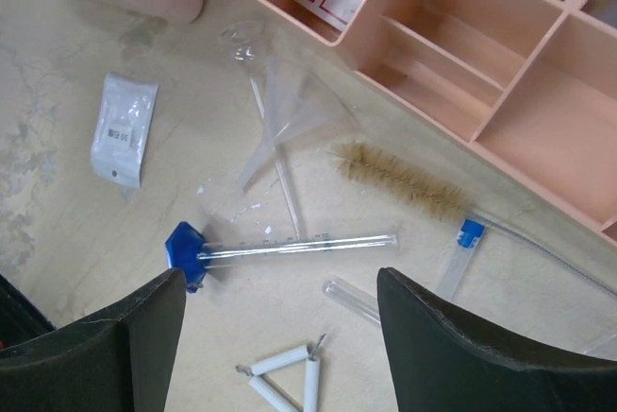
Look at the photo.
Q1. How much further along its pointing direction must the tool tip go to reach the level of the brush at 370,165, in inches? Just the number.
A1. 5.5

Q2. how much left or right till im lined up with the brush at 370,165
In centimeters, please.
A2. 6.3 to the right

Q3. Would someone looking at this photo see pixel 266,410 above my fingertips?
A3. no

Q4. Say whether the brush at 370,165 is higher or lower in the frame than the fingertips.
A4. higher

